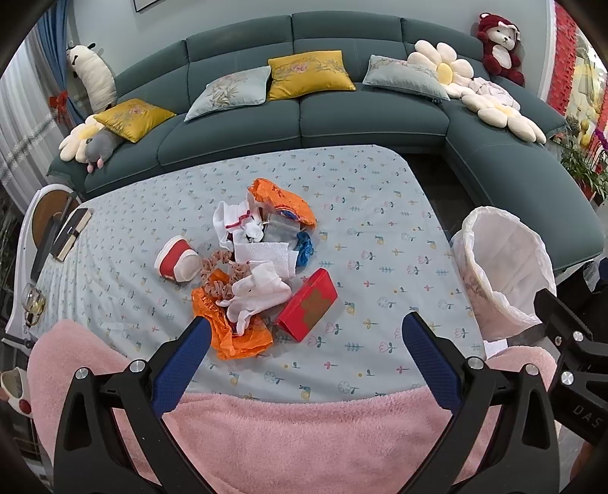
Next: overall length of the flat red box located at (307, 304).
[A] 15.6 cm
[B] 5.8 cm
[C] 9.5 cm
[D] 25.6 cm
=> C
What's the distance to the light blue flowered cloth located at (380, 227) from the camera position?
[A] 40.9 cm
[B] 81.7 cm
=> A
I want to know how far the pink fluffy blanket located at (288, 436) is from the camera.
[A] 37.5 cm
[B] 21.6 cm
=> B
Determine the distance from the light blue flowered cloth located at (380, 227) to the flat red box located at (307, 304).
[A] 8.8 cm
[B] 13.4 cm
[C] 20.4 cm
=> C
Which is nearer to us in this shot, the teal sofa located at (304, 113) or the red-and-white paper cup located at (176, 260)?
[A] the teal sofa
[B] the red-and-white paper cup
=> B
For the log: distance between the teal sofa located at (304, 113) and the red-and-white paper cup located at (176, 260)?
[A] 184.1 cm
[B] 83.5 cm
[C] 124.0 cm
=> B
